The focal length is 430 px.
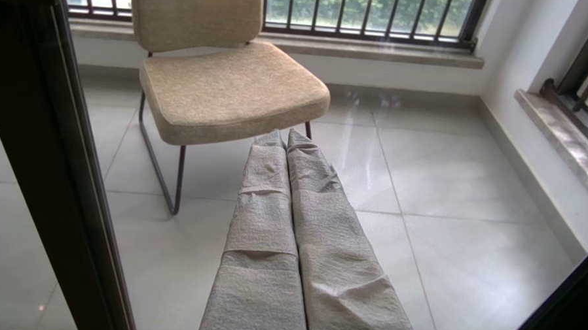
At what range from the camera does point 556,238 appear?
5.474ft

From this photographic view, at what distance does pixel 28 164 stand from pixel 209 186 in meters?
1.11

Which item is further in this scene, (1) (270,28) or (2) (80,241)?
(1) (270,28)

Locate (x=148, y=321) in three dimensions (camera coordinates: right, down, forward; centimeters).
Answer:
(-42.8, 46.3, 121.2)

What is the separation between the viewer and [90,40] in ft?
6.73

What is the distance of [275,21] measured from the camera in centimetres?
215.2

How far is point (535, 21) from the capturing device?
76.53 inches

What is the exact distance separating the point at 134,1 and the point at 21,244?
94.8 centimetres

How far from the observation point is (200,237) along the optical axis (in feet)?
4.84

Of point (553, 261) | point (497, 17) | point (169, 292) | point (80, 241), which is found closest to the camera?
point (80, 241)

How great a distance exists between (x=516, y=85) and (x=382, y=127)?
60.2 cm

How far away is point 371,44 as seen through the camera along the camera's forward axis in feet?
7.13

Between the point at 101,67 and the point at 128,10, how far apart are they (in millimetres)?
323

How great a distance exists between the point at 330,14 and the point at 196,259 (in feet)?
4.49

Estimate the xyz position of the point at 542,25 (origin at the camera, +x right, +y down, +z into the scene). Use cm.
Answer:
(102.7, -58.2, 189.8)

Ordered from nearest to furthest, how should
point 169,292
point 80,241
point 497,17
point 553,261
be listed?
point 80,241, point 169,292, point 553,261, point 497,17

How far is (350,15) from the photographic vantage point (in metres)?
2.13

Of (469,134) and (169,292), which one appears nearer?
(169,292)

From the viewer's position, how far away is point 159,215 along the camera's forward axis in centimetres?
153.0

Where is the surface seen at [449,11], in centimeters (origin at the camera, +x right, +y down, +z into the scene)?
(74.0, -73.6, 215.3)

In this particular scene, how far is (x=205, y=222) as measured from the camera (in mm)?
1531

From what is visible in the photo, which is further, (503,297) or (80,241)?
(503,297)

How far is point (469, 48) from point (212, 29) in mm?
1287
